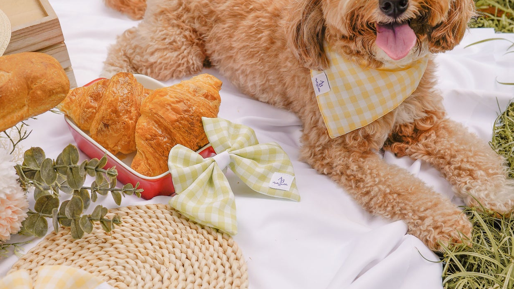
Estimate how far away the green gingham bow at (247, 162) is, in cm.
81.2
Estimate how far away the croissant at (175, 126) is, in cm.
81.3
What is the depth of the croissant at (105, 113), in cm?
83.5
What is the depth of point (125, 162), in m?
0.819
